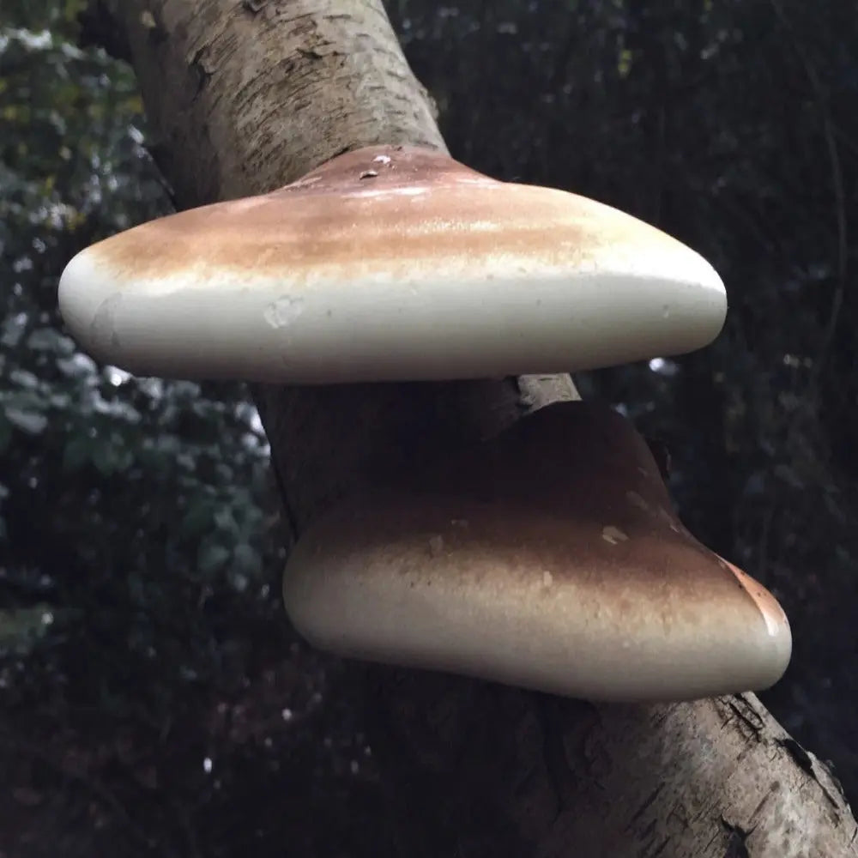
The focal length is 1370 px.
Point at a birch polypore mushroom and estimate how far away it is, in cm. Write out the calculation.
Position in the image: (389, 280)
Endpoints: (59, 290), (718, 280)
Apparent size = √((718 - 59)² + (290 - 280)²) = 659 px
Physical size ≈ 17.8 cm
Depth = focal length × physical size / apparent size = 1370 × 17.8 / 659 = 37.0 cm
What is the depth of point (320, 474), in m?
0.500
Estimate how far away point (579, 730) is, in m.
0.457
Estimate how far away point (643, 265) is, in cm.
37.0
